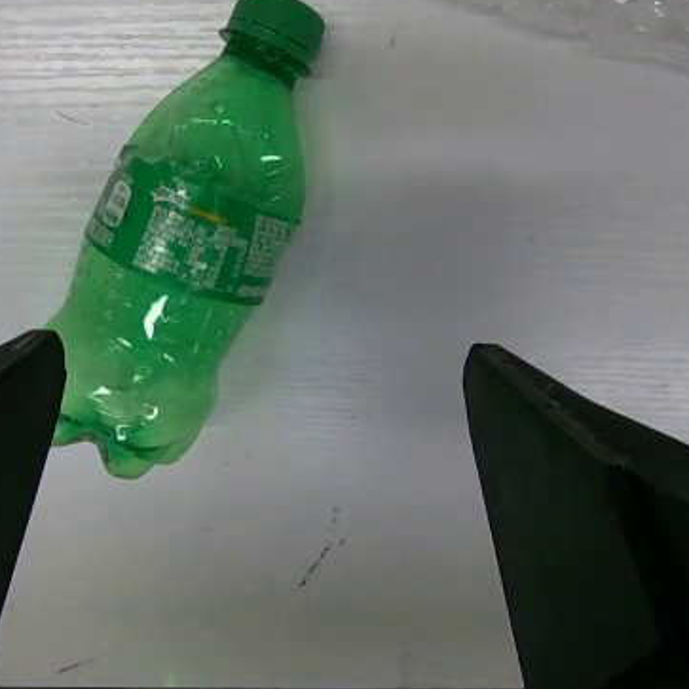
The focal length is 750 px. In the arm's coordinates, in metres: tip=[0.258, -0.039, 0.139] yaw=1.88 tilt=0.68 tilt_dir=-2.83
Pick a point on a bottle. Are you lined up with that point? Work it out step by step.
Bottle: pixel (200, 209)
Going straight down, the gripper lands at: (272, 265)
Offset right in the image ≈ -0.020 m
Offset up in the image ≈ 0.019 m
Image right, in the arm's axes = (cos(yaw), sin(yaw)) = (cos(1.88), sin(1.88)) = (-0.304, 0.953)
Image up, in the arm's axes = (-sin(yaw), cos(yaw)) = (-0.953, -0.304)
Move = offset right · image right + offset up · image up = -0.020 · (-0.304, 0.953) + 0.019 · (-0.953, -0.304) = (-0.012, -0.025) m
New position = tip + move = (0.258, -0.039) + (-0.012, -0.025) = (0.246, -0.064) m
Length of the move = √((-0.012)² + (-0.025)²) = 0.028 m
Lined up (within 0.02 m)? 0.028 ≥ 0.02, so no
